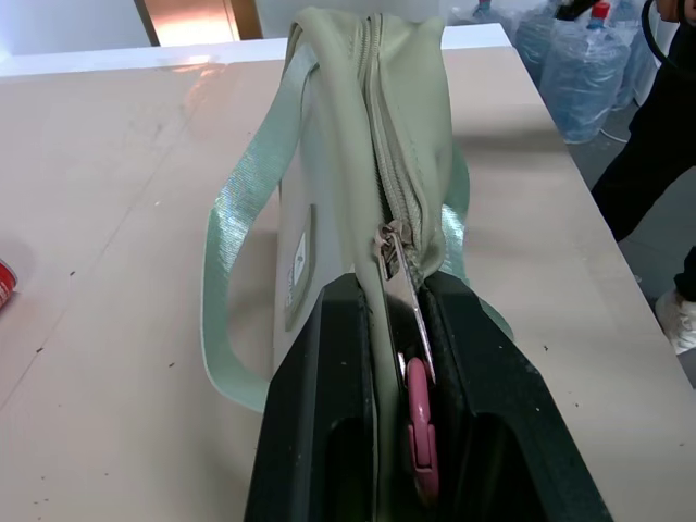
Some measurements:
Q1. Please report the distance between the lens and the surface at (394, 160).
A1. 93 mm

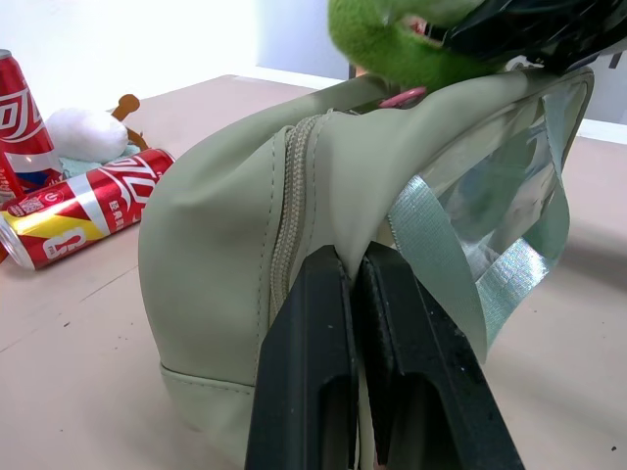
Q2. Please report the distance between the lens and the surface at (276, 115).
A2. 133 mm

